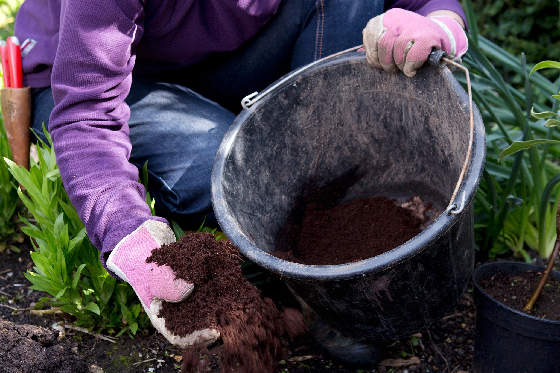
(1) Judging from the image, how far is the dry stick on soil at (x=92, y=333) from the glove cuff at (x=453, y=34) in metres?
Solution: 0.626 m.
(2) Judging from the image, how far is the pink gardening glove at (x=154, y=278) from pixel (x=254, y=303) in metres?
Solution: 0.111 m.
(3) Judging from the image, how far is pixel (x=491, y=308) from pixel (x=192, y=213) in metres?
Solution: 0.417 m.
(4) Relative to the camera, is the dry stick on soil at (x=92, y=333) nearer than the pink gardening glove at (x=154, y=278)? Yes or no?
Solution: No.
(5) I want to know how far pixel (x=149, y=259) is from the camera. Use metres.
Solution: 0.693 m.
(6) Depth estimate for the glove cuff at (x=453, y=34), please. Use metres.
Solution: 0.857 m.
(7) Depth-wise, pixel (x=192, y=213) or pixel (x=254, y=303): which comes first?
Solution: Pixel (x=254, y=303).
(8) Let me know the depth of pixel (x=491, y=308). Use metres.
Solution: 0.787 m.
